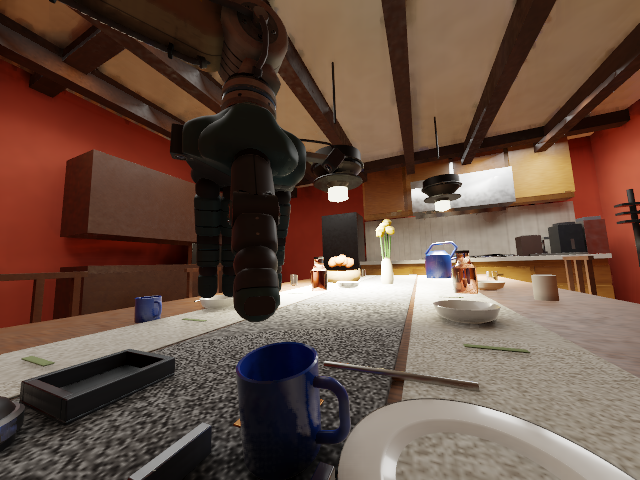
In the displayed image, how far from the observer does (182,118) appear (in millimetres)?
2980

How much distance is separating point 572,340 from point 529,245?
385.3 cm

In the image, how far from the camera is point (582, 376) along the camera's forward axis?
0.391 m

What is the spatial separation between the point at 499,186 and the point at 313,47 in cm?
347.3

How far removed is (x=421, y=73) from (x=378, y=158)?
193.1cm

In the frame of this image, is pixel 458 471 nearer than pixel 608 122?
Yes

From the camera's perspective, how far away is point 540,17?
1594mm

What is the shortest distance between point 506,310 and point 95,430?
118.7cm

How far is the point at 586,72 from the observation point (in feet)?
8.000

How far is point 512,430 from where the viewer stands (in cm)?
26.4

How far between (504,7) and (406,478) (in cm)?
289.1

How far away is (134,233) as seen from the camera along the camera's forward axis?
2444 millimetres

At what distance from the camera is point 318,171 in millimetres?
2025

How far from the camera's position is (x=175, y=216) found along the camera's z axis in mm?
2872

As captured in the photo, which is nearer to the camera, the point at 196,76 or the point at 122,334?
the point at 122,334

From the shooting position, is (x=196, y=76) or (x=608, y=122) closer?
(x=196, y=76)

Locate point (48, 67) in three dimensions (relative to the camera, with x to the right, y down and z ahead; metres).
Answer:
(-2.215, -1.407, 1.878)

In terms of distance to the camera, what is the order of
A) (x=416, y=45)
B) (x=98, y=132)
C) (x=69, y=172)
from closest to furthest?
(x=416, y=45), (x=69, y=172), (x=98, y=132)

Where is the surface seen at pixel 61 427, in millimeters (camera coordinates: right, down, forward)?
(-338, 245, 301)

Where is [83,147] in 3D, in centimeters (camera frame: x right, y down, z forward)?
(-262.7, -102.7, 255.6)

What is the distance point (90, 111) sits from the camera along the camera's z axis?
2635 millimetres

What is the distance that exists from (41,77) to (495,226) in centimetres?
610.5

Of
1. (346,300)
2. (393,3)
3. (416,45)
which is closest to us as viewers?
(346,300)
